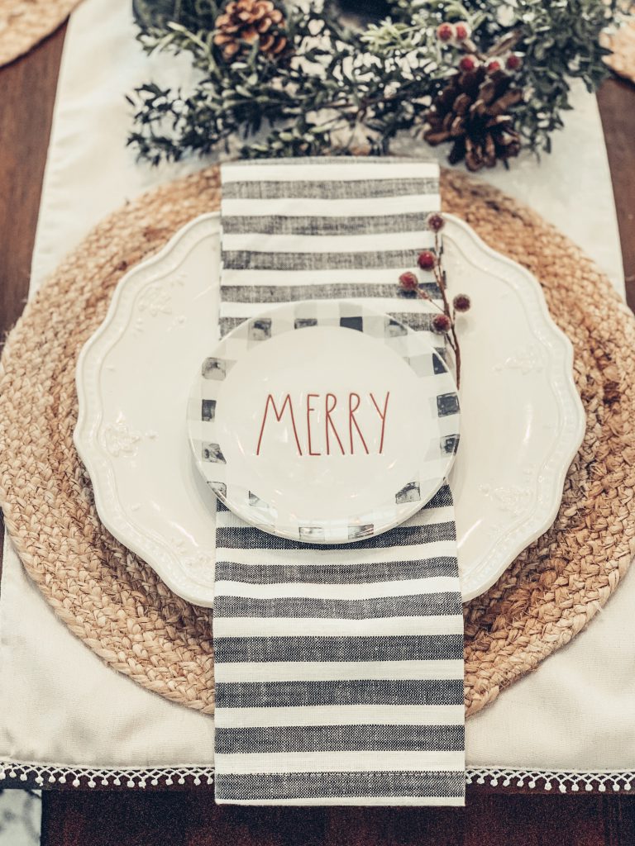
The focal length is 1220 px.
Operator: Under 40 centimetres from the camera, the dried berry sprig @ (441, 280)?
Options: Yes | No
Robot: No
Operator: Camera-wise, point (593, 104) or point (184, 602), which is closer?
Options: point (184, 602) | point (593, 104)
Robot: point (184, 602)
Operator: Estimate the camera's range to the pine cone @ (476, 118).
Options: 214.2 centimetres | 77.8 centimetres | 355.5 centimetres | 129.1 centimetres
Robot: 77.8 centimetres
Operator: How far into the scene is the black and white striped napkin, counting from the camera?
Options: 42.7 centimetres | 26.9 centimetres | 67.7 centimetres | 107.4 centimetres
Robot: 67.7 centimetres
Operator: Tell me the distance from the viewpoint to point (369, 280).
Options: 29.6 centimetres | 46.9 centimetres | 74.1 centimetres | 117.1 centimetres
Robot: 74.1 centimetres
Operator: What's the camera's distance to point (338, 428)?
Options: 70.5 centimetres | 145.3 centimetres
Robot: 70.5 centimetres
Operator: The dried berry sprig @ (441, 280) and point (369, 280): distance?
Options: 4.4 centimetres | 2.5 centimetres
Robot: 4.4 centimetres
